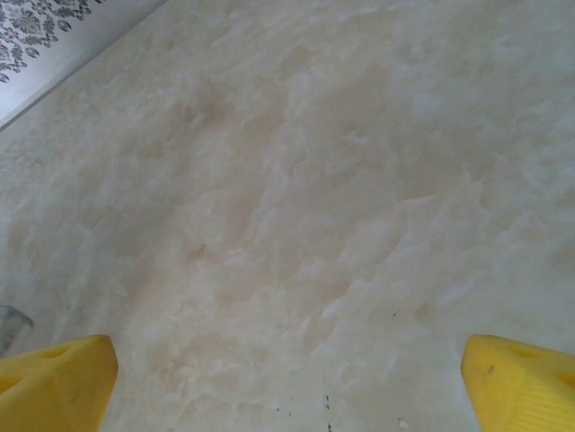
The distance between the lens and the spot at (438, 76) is 24 centimeters.
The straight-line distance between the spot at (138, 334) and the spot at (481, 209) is 26 centimeters.
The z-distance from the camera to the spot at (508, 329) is 18 centimeters.
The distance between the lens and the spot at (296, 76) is 30 centimeters.
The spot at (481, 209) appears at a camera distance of 20 centimeters.
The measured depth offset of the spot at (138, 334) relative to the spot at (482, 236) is 8 centimeters.
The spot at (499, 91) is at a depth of 22 centimeters.
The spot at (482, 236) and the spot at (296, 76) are 19 centimeters apart.
